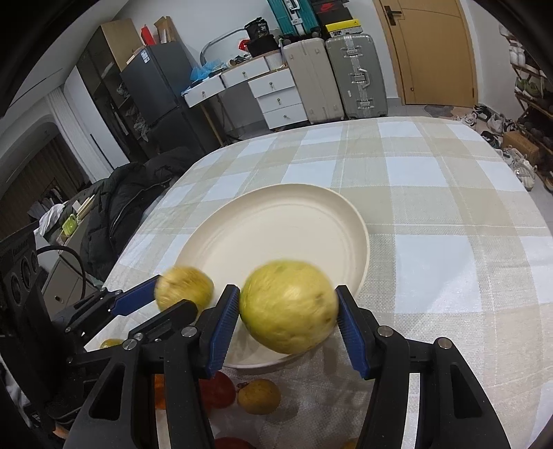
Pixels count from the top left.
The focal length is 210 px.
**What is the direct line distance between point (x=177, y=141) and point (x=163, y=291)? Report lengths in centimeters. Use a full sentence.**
Point (x=177, y=141) and point (x=163, y=291) are 312.6 cm apart.

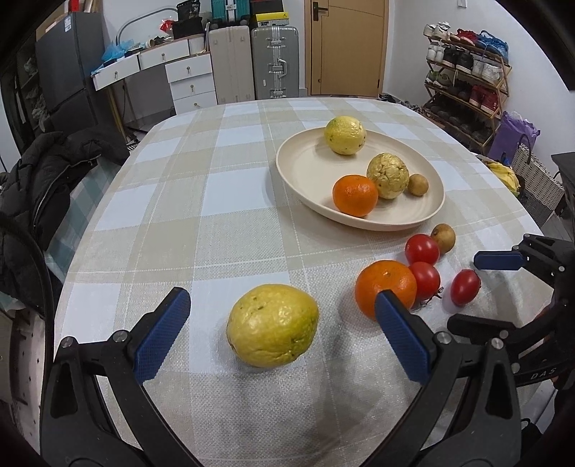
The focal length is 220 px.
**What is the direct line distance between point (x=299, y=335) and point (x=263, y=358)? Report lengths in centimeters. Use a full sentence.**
Point (x=299, y=335) and point (x=263, y=358) are 2.7 cm apart.

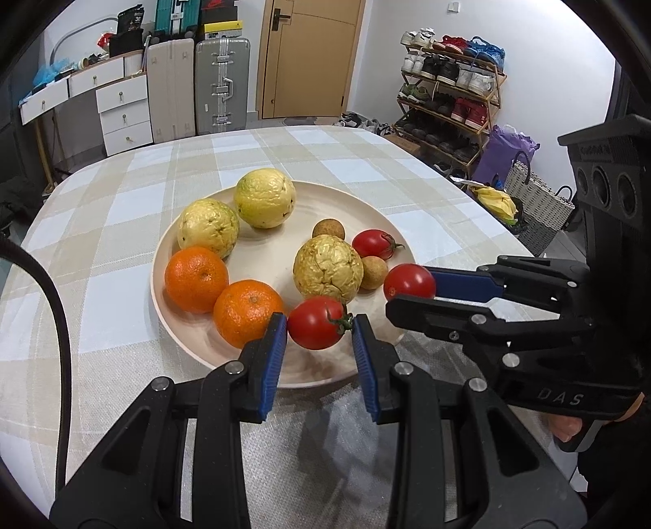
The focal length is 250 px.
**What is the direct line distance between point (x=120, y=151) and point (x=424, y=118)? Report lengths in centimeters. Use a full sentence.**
Point (x=120, y=151) and point (x=424, y=118) are 269.1 cm apart.

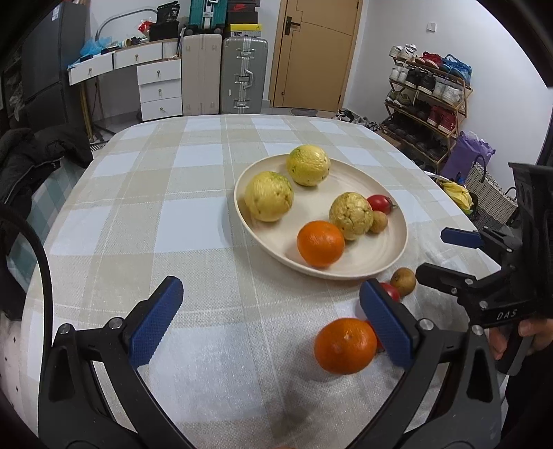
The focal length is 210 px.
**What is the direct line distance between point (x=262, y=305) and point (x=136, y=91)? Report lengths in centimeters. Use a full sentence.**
Point (x=262, y=305) and point (x=136, y=91) are 311.2 cm apart.

